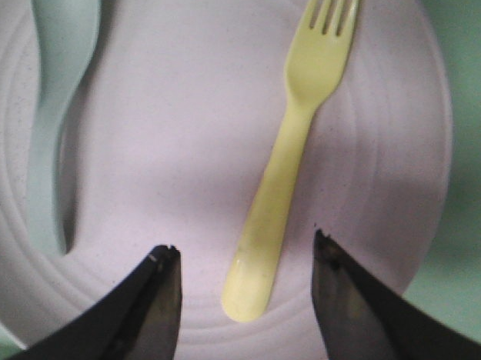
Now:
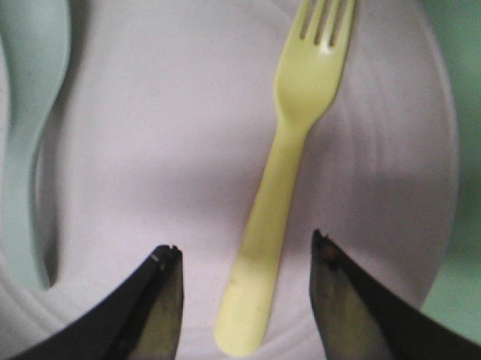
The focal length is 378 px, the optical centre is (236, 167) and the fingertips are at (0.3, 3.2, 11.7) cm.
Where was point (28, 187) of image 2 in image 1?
[53, 156]
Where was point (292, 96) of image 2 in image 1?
[301, 79]
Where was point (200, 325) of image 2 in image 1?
[207, 292]
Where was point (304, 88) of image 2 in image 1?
[312, 73]
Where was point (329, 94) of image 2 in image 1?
[334, 78]
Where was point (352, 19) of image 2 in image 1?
[358, 11]
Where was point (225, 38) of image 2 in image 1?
[240, 27]
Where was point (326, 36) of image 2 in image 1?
[333, 26]
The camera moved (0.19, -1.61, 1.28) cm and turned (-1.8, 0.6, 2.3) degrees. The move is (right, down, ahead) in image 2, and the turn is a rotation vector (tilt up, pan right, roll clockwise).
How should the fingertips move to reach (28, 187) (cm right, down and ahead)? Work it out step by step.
In image 1: (53, 156)
Lens distortion: small
With the camera's turn undone = (53, 156) rotated by (1.8, -0.6, -2.3) degrees = (47, 152)
Disparity in y = 152 - 187 = -35 px
Pixels from centre = 152 - 167 = -15 px
Depth = (focal length · move down - pixels from centre · move ahead) / disparity = (378 · (-1.61) - (-15) · 1.28) / (-35) = (-608.58 - (-19.2)) / (-35) = -589.38 / (-35) = 16.8 cm
Right of the camera = (x - centre x) · depth / focal length = (28 - 236) · 16.8 / 378 = -9.2 cm
Down from the camera = (y - centre y) · depth / focal length = (187 - 167) · 16.8 / 378 = 0.9 cm
From the fingertips = (right, down, depth) - fingertips = (-9.2, 0.9, 16.8) - (0.3, 3.2, 11.7) = (-9.5, -2.3, 5.1) cm
Between the fingers? no
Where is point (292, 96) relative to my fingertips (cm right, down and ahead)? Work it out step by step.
In image 1: (301, 79)
Lens distortion: small
With the camera's turn undone = (301, 79) rotated by (1.8, -0.6, -2.3) degrees = (294, 64)
Disparity in y = 64 - 96 = -32 px
Pixels from centre = 64 - 167 = -103 px
Depth = (focal length · move down - pixels from centre · move ahead) / disparity = (378 · (-1.61) - (-103) · 1.28) / (-32) = (-608.58 - (-131.84)) / (-32) = -476.74 / (-32) = 14.9 cm
Right of the camera = (x - centre x) · depth / focal length = (292 - 236) · 14.9 / 378 = 2.2 cm
Down from the camera = (y - centre y) · depth / focal length = (96 - 167) · 14.9 / 378 = -2.8 cm
From the fingertips = (right, down, depth) - fingertips = (2.2, -2.8, 14.9) - (0.3, 3.2, 11.7) = (1.9, -6.0, 3.2) cm
Between the fingers? no
